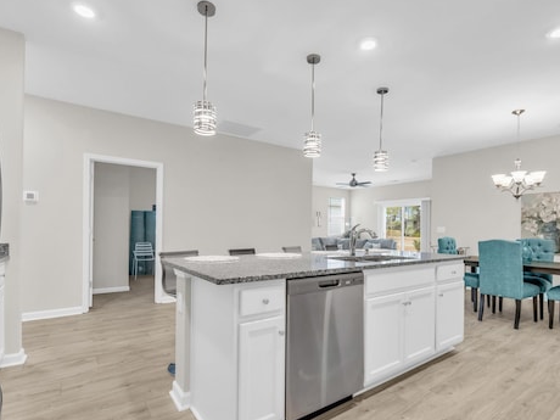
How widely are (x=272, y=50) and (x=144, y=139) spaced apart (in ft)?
8.37

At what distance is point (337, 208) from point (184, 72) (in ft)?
30.1

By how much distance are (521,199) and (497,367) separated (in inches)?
155

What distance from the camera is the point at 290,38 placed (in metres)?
2.60

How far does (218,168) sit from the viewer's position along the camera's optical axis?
202 inches

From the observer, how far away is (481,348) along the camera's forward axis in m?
2.87

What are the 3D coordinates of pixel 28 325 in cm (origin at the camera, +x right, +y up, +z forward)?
(-276, -128, 348)

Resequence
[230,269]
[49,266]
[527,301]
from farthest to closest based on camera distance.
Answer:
[527,301] > [49,266] > [230,269]

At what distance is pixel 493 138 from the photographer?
5.21m

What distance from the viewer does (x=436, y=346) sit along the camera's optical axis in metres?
2.49

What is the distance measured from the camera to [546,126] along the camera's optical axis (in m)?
4.54

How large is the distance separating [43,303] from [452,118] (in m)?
5.72

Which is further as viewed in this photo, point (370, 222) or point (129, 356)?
point (370, 222)

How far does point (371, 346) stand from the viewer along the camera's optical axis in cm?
203

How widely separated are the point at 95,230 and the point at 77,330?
2.35 metres

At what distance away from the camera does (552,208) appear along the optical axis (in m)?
4.94

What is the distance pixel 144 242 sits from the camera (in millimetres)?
6997

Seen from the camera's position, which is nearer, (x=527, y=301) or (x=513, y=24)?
(x=513, y=24)

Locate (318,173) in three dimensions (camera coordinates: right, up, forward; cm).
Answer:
(107, 99, 873)

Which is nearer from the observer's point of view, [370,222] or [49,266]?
[49,266]

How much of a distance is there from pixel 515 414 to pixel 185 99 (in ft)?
13.7

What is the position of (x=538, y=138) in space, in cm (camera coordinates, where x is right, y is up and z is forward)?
(426, 117, 514)

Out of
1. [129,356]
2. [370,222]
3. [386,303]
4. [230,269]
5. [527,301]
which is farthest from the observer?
[370,222]
